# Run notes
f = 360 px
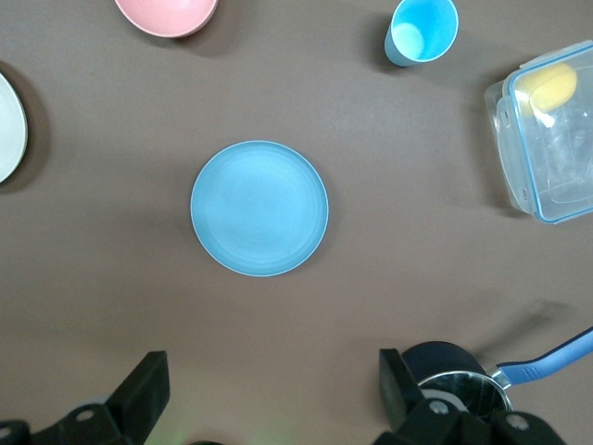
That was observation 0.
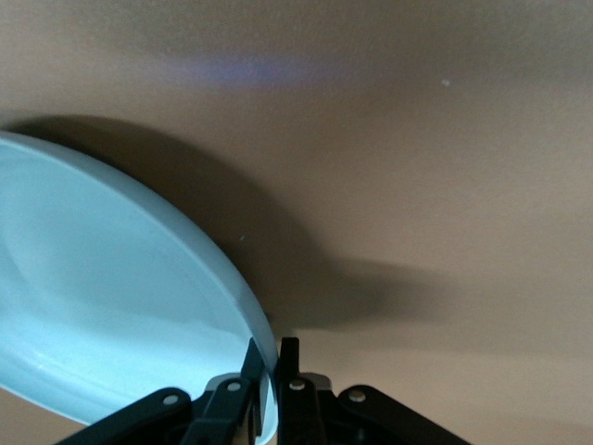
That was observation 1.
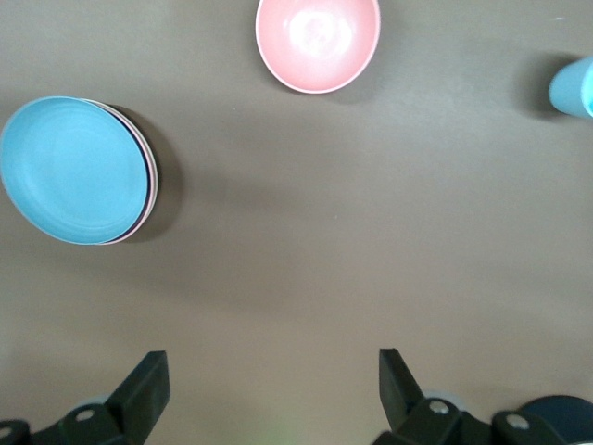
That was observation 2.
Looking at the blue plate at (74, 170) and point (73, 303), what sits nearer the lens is the blue plate at (74, 170).
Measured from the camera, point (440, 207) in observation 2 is 0.489 m away.
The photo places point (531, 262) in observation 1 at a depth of 0.129 m.
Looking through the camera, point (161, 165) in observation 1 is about 0.133 m away.
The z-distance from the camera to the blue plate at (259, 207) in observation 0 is 0.538 m.
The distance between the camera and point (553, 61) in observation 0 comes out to 0.439 m.
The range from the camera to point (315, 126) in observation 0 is 0.519 m.
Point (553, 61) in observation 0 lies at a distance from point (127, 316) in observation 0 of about 0.702 m.
